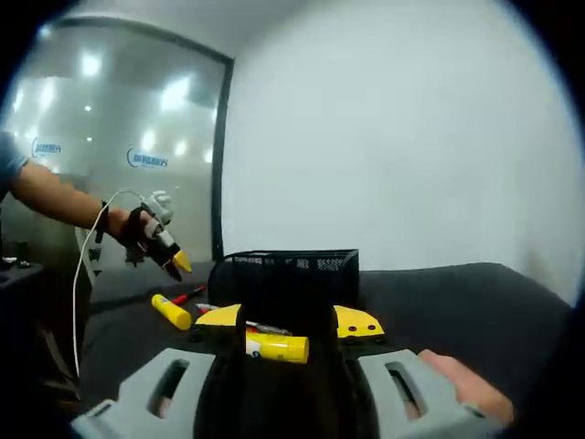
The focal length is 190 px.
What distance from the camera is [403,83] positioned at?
0.47 metres

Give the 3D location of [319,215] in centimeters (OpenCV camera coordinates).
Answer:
(10.1, -1.2, 68.2)

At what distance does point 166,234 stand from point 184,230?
0.68 meters

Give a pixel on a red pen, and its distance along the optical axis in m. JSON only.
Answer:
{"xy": [188, 296], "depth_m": 0.343}

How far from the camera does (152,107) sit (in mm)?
728

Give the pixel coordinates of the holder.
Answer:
(290, 278)

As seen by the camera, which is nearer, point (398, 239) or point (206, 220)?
point (398, 239)

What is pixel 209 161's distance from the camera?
1048 mm

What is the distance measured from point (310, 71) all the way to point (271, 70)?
298 mm

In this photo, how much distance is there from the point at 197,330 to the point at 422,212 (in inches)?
23.13

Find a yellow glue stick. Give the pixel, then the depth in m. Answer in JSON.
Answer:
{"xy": [276, 347], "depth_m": 0.155}

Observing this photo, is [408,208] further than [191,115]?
No

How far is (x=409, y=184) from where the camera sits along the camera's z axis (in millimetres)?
495

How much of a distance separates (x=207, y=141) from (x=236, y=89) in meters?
0.44

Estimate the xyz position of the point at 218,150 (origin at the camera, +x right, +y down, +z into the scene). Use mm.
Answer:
(-440, -416, 1073)

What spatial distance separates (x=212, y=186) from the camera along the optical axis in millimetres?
1052

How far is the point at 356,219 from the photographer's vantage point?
598 millimetres

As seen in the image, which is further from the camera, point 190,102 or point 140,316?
point 190,102

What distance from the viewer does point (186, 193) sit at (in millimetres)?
924

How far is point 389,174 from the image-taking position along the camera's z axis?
534mm
